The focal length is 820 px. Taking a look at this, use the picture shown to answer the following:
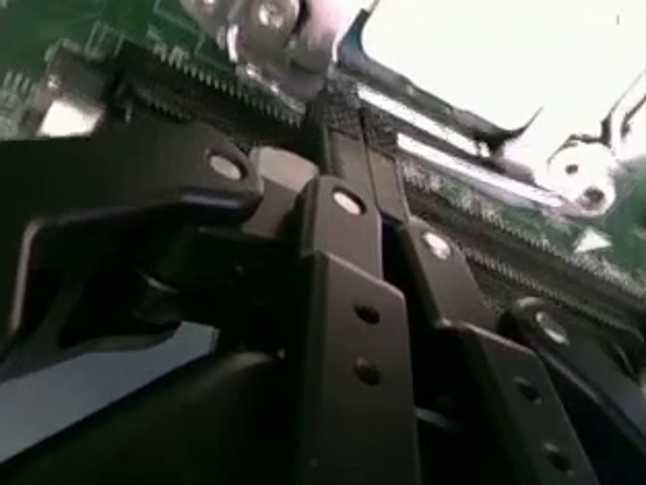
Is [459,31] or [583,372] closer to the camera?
[583,372]

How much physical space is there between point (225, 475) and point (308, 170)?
72 mm

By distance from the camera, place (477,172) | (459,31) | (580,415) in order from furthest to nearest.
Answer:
(477,172)
(459,31)
(580,415)

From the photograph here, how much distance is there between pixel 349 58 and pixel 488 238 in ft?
0.181

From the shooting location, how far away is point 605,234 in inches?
7.40

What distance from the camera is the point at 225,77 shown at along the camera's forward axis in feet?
0.533

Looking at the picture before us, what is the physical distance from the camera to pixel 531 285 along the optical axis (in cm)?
19.3

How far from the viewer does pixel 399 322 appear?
0.312ft

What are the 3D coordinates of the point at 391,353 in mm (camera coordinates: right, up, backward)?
(7, -12, -89)

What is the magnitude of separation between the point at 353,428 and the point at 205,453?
0.014 meters

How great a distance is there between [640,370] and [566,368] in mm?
96

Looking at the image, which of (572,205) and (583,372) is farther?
(572,205)

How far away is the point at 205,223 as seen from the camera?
4.17 inches

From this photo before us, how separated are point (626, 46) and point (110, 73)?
97mm

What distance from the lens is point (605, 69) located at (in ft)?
0.519

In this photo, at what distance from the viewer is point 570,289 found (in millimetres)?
194

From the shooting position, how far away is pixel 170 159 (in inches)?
4.19

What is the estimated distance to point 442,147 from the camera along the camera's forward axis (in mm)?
170

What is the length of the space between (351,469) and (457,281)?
5.3cm

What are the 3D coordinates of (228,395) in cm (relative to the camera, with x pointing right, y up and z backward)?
(-1.0, -1.5, -8.2)

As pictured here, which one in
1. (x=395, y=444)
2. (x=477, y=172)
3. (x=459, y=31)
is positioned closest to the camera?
(x=395, y=444)

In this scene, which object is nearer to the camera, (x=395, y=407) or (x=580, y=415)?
(x=395, y=407)

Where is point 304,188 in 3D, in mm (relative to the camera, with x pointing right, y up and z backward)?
(-3, 8, -120)
